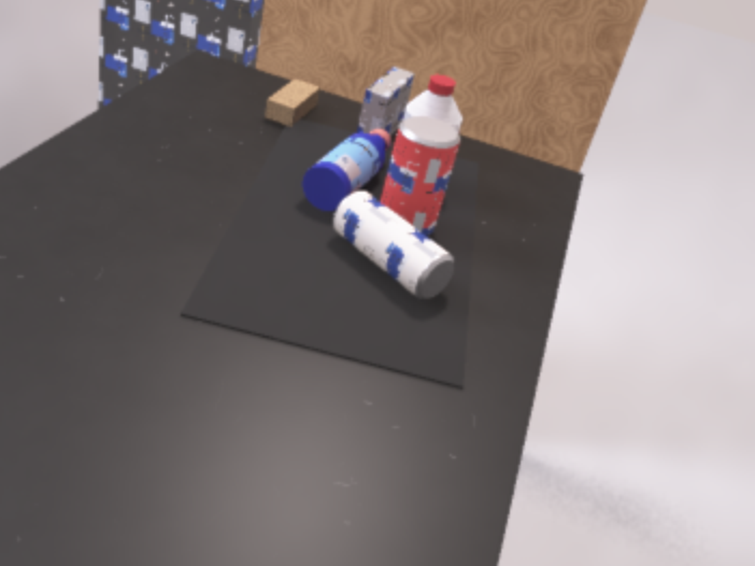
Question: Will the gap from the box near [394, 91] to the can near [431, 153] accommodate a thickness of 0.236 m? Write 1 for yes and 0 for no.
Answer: 0

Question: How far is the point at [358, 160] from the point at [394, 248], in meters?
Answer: 0.160

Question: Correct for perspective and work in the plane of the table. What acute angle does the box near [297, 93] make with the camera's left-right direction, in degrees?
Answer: 70

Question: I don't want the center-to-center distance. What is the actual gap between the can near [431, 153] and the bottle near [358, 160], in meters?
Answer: 0.030

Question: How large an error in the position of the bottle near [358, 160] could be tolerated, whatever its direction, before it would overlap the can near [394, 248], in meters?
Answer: 0.022

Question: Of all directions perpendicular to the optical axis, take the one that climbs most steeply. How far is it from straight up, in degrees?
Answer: 36

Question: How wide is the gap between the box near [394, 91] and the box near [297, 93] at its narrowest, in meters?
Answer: 0.085

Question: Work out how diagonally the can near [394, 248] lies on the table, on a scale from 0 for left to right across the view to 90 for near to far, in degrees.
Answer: 47

